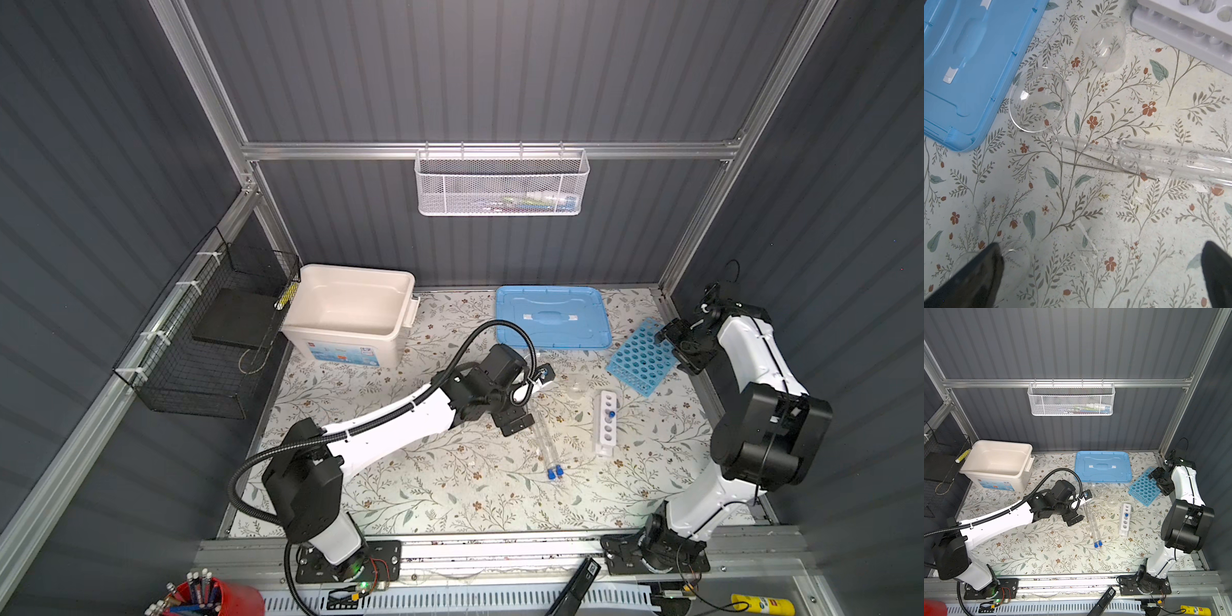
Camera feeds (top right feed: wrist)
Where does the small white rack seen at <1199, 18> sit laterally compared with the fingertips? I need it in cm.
That's 10.6 cm right.

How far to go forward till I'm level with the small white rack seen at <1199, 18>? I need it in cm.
About 17.9 cm along the axis.

